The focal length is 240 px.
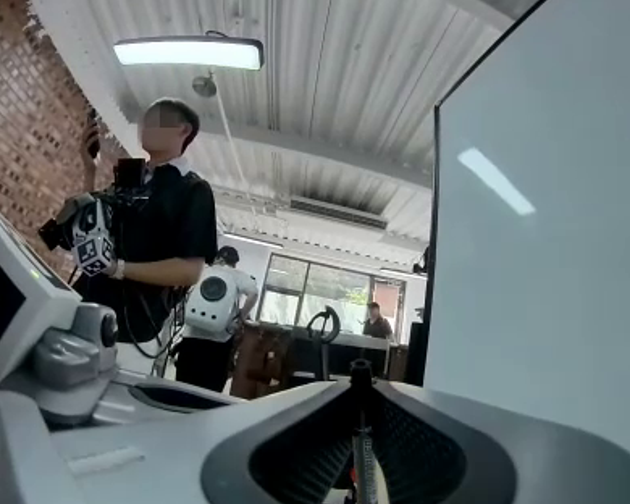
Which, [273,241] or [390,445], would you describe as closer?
[390,445]

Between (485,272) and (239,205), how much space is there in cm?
392.7

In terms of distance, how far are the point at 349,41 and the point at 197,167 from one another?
2.830 m

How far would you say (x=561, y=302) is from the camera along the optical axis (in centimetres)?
16.2

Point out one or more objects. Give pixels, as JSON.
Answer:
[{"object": "marker", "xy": [359, 467]}]

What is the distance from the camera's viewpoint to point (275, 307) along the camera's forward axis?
4582 mm

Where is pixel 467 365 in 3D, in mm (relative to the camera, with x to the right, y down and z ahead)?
(200, 156, 265)

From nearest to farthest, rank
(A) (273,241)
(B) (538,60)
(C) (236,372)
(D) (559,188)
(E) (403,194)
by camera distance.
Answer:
(D) (559,188) < (B) (538,60) < (C) (236,372) < (E) (403,194) < (A) (273,241)

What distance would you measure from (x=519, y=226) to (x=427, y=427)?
0.300 meters

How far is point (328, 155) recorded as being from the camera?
2.402 metres

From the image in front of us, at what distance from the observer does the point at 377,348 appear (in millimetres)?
1689

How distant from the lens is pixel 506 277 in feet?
0.797

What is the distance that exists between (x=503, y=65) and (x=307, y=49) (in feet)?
5.681

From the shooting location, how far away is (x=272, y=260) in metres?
4.776

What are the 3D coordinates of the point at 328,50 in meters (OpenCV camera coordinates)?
(0.032, -1.469, 1.522)

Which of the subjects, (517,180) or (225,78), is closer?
(517,180)

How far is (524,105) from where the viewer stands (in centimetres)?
25.8

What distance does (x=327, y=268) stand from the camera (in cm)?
463.6
